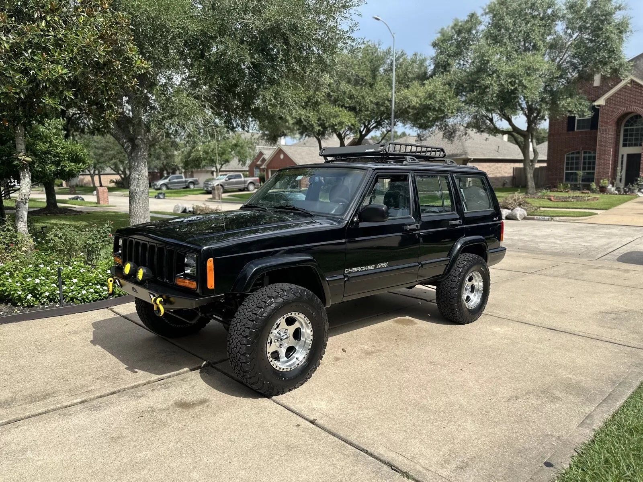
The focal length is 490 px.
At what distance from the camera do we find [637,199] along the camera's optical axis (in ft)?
81.6

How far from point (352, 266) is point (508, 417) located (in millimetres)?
1818

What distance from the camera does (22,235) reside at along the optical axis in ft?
23.7

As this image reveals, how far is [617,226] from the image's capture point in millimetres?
15172

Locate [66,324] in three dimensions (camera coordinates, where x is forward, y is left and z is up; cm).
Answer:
(562, 293, -96)

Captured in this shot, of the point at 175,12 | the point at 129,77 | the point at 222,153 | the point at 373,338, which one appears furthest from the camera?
the point at 222,153

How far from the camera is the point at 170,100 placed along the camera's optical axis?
9.77 m

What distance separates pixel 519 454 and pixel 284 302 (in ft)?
6.33

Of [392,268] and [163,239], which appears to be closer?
[163,239]

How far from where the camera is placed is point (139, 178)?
11.6m

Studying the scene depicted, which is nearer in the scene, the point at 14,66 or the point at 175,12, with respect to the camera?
the point at 14,66

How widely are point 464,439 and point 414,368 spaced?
117 centimetres

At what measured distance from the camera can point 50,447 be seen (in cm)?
319

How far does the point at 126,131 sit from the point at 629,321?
10.7 meters

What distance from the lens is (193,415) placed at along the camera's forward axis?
3.60m

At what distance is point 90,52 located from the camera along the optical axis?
21.6ft

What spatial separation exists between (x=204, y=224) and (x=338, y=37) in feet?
26.5

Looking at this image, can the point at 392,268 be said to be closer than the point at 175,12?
Yes

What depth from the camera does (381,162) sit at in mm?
5395

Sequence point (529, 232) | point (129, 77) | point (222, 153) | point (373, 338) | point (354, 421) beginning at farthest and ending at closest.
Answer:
point (222, 153)
point (529, 232)
point (129, 77)
point (373, 338)
point (354, 421)

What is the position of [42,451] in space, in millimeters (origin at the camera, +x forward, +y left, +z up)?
(3135, 1786, -1349)

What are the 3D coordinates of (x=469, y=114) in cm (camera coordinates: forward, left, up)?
(2745, -828, 711)

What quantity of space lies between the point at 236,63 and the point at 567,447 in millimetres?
9124
